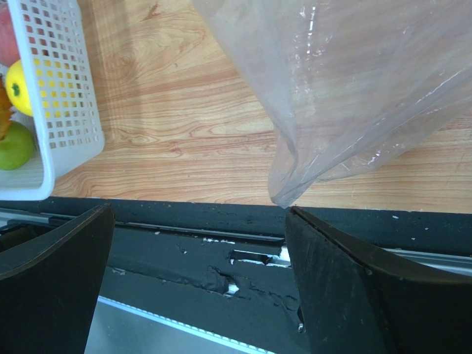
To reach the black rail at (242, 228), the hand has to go right.
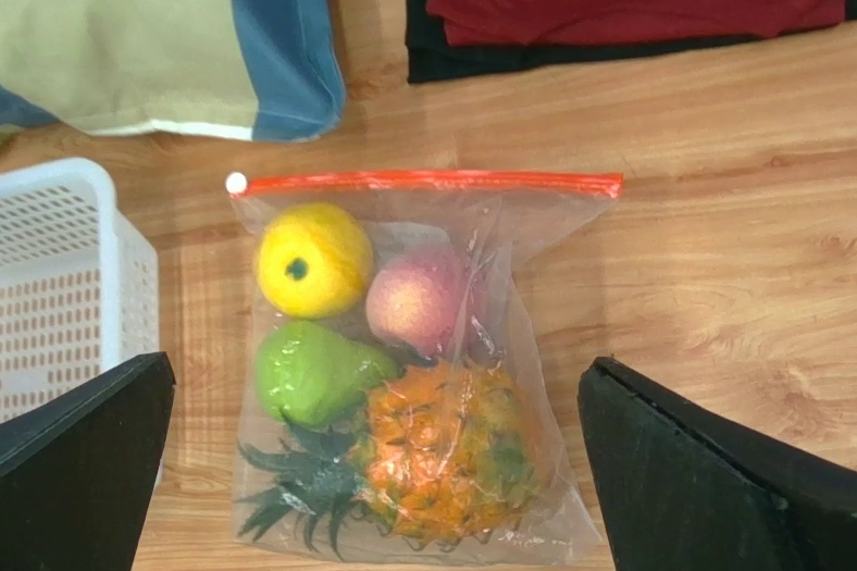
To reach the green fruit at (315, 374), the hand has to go left.
